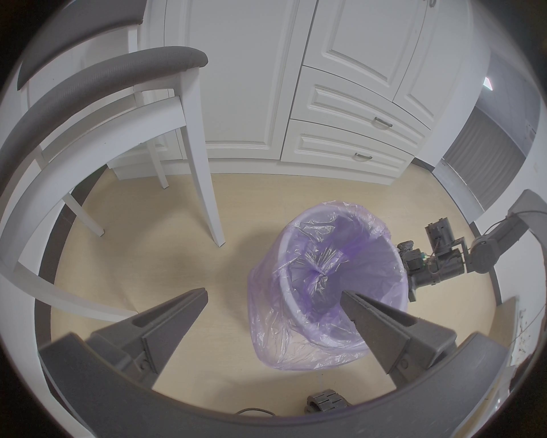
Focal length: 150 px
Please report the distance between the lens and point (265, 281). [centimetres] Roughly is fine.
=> Around 19 cm
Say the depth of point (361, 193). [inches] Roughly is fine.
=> Around 28 in
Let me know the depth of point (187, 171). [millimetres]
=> Around 576 mm
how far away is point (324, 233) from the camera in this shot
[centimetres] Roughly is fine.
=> Around 25 cm
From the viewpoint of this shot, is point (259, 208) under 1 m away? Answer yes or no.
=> Yes
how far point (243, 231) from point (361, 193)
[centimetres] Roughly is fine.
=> Around 64 cm
